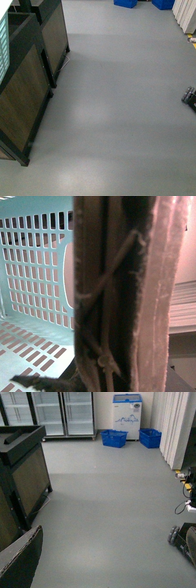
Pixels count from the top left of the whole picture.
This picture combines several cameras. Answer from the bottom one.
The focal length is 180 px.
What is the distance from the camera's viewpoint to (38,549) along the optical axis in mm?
92

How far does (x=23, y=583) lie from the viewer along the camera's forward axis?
80 mm

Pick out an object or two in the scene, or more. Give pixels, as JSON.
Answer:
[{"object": "white partition", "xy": [176, 425]}]

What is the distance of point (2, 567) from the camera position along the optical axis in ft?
0.218

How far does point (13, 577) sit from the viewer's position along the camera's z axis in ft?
0.237

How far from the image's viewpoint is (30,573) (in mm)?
86
